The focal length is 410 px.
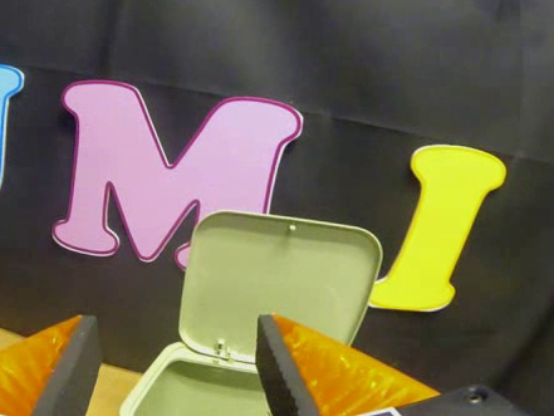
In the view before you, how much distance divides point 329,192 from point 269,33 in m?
0.257

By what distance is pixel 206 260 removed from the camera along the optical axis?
40.3 cm

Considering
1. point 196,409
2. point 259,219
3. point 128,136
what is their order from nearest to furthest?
point 259,219
point 196,409
point 128,136

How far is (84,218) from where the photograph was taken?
1.833 feet

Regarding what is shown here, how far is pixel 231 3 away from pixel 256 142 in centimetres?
22.5

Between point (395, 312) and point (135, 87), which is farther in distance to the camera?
point (395, 312)

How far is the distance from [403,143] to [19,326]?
31.63 inches

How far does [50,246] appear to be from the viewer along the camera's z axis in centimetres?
58.3

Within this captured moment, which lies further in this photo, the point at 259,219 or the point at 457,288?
the point at 457,288

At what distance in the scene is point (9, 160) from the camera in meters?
0.530

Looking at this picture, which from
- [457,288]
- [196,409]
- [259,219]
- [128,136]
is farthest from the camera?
[457,288]

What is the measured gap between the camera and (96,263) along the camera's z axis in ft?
1.940

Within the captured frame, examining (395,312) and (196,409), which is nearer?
(196,409)

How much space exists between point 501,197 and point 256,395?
453 mm

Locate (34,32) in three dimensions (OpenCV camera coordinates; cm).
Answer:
(-35.8, -29.9, 47.6)

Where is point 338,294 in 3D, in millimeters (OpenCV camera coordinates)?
(64, 98, 397)

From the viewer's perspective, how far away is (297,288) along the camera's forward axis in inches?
15.81

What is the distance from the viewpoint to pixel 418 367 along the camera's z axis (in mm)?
658

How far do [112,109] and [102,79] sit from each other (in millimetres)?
54

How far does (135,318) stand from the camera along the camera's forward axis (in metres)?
0.633

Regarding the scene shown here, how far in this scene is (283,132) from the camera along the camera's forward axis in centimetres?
52.1

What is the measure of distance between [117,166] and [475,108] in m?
0.522

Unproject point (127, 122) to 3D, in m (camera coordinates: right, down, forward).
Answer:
(-0.203, -0.132, 0.516)
